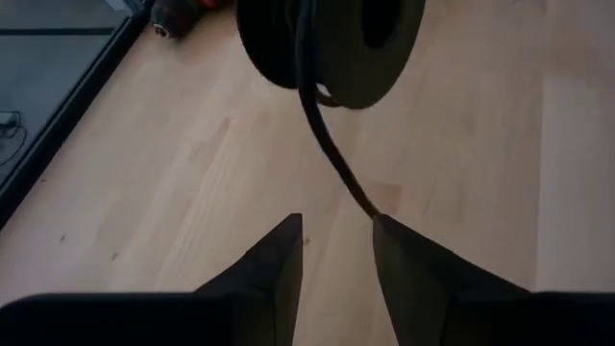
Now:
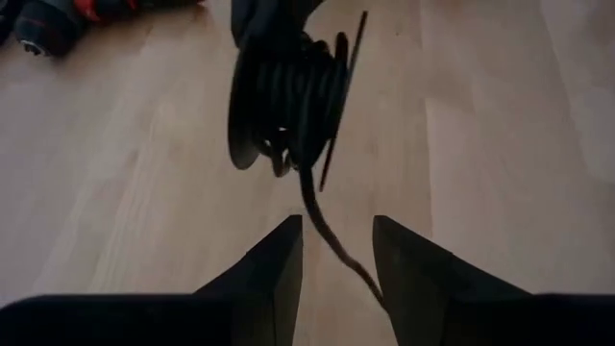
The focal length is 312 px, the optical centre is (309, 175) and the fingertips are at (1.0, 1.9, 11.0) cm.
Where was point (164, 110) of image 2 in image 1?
[257, 83]
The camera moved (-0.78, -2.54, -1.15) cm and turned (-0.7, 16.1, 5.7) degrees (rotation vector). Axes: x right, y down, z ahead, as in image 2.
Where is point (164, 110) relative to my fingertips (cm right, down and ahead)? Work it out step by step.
In image 1: (257, 83)
Lens distortion: small
Without the rotation = (257, 83) rotated by (0.7, -16.1, -5.7) degrees = (149, 80)
Shift in y = 80 - 110 = -30 px
Pixels from centre = 80 - 175 = -95 px
Depth = (focal length * move down - pixels from centre * move ahead) / shift = (312 * (-2.54) - (-95) * (-1.15)) / (-30) = (-792.48 - 109.25) / (-30) = -901.73 / (-30) = 30.1 cm
Right of the camera = (x - centre x) * depth / focal length = (164 - 309) * 30.1 / 312 = -14.0 cm
Down from the camera = (y - centre y) * depth / focal length = (110 - 175) * 30.1 / 312 = -6.3 cm
From the fingertips = (right, down, depth) - fingertips = (-14.0, -6.3, 30.1) - (1.0, 1.9, 11.0) = (-15.0, -8.2, 19.1) cm
Would closing now pinch that exact spot? no
